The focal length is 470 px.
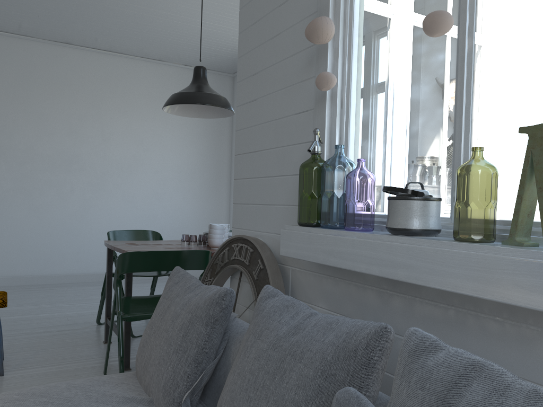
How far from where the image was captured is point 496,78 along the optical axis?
1.42m

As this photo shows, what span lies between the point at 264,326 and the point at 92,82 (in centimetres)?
695

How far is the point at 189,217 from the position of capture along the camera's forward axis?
8.24 metres

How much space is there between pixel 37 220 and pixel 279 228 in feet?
19.3

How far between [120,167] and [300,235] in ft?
20.8

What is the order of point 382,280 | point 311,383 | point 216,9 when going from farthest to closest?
point 216,9 → point 382,280 → point 311,383

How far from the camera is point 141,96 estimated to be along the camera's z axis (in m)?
7.77

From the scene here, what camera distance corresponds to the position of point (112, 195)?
7.59 metres

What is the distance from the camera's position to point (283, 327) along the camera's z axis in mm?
1426

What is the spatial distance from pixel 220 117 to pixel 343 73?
264 centimetres

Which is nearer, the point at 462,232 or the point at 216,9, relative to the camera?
the point at 216,9

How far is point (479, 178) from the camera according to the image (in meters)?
8.64

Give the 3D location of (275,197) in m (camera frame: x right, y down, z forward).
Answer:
(0.02, -0.08, 2.43)

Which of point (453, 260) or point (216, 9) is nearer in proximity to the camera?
point (453, 260)

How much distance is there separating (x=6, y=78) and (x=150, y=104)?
2.10 metres

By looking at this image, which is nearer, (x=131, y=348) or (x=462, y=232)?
(x=131, y=348)

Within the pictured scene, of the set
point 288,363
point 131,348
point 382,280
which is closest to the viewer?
point 288,363

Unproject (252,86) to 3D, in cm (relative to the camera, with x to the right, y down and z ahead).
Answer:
(-11, -72, 269)

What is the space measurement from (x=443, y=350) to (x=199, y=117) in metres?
3.94

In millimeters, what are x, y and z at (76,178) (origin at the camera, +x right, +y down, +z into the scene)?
(-3033, -517, 7318)

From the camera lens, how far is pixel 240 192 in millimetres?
2798

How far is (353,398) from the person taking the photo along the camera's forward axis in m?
0.96

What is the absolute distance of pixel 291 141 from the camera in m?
2.31
